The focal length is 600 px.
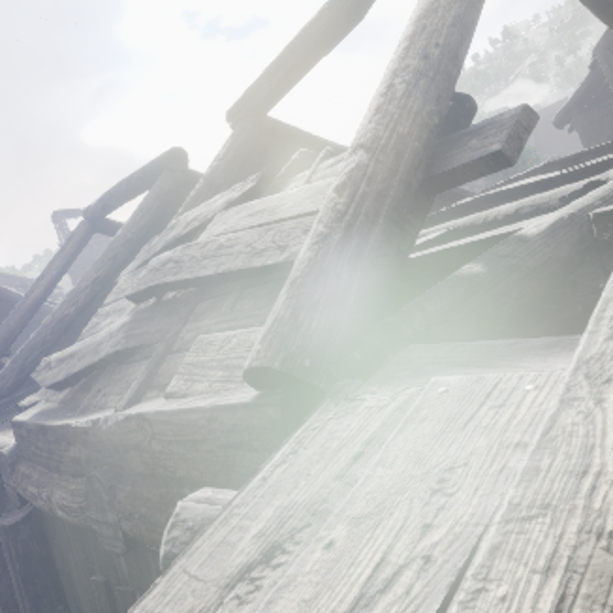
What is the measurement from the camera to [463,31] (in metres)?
3.62

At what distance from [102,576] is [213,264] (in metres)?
2.64

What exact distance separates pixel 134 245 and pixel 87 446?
6.09 m

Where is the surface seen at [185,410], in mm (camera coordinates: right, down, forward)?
(-601, 498, 3104)

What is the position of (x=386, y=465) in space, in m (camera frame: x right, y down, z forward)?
(0.21, 0.40, 1.62)

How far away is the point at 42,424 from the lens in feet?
16.4

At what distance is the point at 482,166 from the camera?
298 centimetres

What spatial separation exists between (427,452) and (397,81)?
2.43 m

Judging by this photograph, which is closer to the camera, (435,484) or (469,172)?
(435,484)

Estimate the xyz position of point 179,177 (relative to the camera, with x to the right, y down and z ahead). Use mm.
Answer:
(-2251, -2328, 10514)

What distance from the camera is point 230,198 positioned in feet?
17.5

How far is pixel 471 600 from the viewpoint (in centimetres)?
103

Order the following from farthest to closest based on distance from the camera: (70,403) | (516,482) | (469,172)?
(70,403) > (469,172) > (516,482)

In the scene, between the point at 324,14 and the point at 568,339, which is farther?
the point at 324,14

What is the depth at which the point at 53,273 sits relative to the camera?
13682 millimetres

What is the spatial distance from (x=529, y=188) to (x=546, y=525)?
784 cm

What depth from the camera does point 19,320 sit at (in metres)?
13.1

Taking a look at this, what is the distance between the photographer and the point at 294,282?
2.70 m

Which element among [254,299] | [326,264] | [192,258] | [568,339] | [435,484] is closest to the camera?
[435,484]

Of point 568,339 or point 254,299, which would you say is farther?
point 254,299

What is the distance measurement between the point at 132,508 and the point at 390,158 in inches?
99.5

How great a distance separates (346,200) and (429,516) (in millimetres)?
1811

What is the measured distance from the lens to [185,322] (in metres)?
4.35
